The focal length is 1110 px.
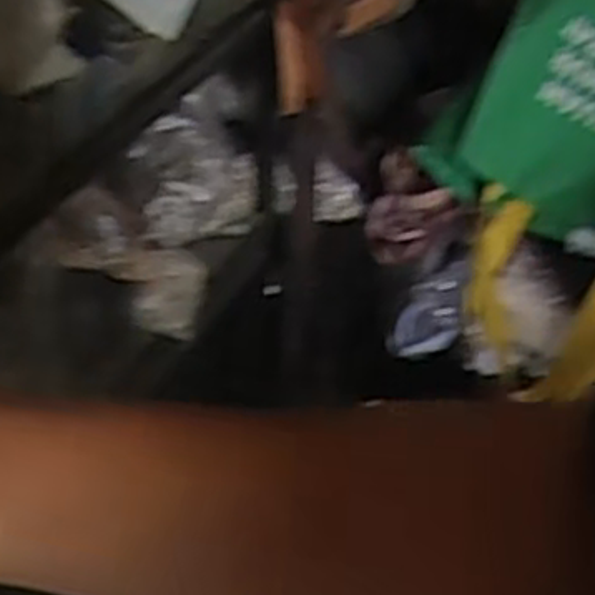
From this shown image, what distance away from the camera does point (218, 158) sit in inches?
43.18

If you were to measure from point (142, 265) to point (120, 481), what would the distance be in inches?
30.55

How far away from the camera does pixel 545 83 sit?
1.348 metres

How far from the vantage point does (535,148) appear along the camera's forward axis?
134.6 cm

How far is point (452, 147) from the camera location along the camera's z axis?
1.313 m

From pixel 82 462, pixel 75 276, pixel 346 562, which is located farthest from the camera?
pixel 75 276

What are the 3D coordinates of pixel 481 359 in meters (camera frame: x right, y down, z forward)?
(0.232, 0.079, 1.439)

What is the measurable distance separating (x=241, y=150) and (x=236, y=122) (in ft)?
0.113

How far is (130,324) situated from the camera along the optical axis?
1.019 m

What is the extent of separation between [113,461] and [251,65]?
2.701ft

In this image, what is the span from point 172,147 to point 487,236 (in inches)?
18.14

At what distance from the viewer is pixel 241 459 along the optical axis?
25.8 centimetres

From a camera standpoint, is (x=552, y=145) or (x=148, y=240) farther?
(x=552, y=145)

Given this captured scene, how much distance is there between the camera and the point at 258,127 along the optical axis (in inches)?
46.28

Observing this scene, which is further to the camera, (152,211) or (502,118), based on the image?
(502,118)

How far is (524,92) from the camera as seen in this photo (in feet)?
4.393

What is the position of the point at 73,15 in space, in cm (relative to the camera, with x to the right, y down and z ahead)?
(-15.2, -19.3, 74.6)

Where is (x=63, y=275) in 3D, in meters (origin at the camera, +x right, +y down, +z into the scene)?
(-0.205, -0.020, 0.962)

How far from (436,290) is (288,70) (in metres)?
0.456

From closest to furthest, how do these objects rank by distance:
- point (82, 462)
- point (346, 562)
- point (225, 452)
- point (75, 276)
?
point (82, 462) < point (225, 452) < point (346, 562) < point (75, 276)

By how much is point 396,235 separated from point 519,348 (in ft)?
0.687

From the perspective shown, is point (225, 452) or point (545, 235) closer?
point (225, 452)

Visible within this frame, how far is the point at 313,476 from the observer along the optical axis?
281 mm
